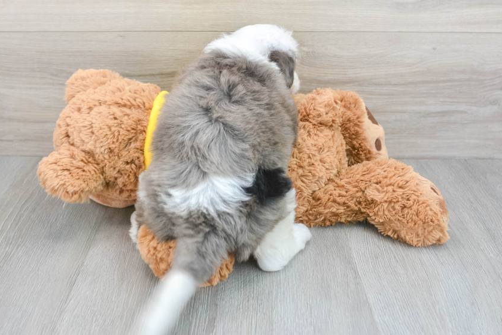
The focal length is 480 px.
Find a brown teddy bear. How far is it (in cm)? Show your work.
Position in the image: (316, 162)
Edges: (55, 138), (441, 195)
Apparent span = √((441 − 55)² + (195 − 138)²) = 390 px
True span ≈ 44.9 cm
Distance = focal length × true span ÷ apparent span = 480 × 44.9 ÷ 390 = 55.3 cm
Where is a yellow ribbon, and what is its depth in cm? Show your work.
Position in the image: (152, 127)
Edges: (144, 169), (161, 91)
Apparent span = √((161 − 144)² + (169 − 91)²) = 80 px
True span ≈ 8.6 cm
Distance = focal length × true span ÷ apparent span = 480 × 8.6 ÷ 80 = 51.6 cm
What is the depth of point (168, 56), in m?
0.638
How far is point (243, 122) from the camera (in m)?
0.457
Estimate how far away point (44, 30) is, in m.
0.632
